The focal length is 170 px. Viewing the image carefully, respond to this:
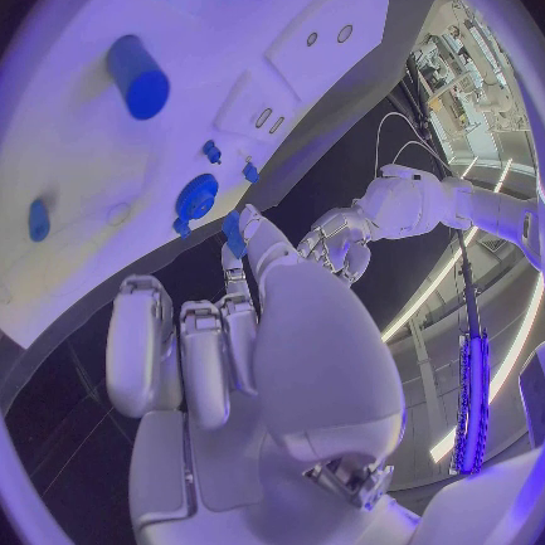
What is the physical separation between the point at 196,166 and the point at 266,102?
9.2 centimetres

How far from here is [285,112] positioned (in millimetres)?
183

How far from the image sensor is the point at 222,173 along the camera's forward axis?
216 millimetres

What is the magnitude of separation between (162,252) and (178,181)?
0.436 feet

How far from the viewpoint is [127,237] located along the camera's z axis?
5.66 inches

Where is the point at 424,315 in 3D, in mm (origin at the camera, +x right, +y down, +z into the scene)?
(2547, 542, 2107)

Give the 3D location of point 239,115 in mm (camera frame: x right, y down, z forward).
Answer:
(-32, -123, 138)

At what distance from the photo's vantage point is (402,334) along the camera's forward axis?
2.35 m

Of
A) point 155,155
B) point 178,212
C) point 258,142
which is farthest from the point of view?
point 258,142

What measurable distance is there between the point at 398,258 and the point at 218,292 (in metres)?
1.11

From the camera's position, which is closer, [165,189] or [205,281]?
[165,189]

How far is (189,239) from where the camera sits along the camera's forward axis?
12.19 inches

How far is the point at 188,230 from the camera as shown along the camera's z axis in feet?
0.73

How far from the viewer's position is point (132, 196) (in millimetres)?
115

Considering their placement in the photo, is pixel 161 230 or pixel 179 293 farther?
pixel 179 293

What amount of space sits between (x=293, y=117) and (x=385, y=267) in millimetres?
1026

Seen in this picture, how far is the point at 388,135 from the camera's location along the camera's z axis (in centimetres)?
49.4

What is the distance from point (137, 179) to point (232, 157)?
0.13 meters

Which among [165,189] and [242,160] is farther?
[242,160]

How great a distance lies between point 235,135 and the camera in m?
0.17

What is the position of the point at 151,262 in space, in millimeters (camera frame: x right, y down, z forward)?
(-198, -15, 238)

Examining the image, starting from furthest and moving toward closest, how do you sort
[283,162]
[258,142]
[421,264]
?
1. [421,264]
2. [283,162]
3. [258,142]

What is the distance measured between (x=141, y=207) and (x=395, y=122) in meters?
0.81
